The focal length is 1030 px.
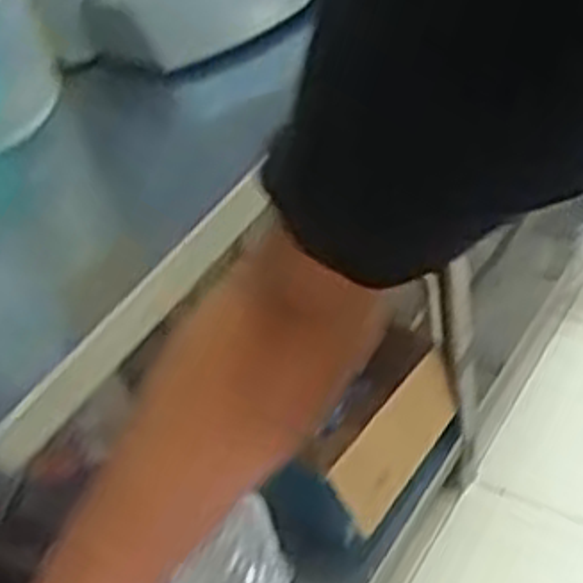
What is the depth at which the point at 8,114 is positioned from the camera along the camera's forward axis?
0.873 m

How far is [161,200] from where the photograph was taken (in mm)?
976

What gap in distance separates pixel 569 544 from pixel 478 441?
22.6cm

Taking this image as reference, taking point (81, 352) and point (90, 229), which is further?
point (90, 229)

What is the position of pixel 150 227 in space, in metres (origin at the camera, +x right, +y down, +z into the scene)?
(-0.125, -0.056, 0.969)

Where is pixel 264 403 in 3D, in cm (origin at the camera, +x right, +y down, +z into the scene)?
(-1.1, 4.8, 44.3)

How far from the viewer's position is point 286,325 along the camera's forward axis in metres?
0.439

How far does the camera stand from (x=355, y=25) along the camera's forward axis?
1.148 feet

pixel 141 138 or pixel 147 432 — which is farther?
pixel 141 138

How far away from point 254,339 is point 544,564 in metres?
1.227

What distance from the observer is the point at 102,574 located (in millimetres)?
450

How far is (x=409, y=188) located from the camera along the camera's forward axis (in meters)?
0.371

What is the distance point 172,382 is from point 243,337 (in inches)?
1.64

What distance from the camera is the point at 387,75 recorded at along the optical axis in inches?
14.14

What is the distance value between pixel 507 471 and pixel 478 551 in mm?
137

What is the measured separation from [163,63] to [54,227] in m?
0.188

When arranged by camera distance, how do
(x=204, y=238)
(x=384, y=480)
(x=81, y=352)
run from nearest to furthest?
1. (x=81, y=352)
2. (x=204, y=238)
3. (x=384, y=480)

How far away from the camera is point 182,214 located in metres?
0.985

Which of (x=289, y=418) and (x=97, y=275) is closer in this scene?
(x=289, y=418)

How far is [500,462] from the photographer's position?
1560 millimetres

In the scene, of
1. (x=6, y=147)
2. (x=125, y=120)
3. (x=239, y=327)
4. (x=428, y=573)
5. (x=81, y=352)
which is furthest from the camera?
(x=428, y=573)

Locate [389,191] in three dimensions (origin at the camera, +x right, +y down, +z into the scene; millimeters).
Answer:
(35, -35, 368)

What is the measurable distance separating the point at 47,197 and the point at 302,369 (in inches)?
20.37
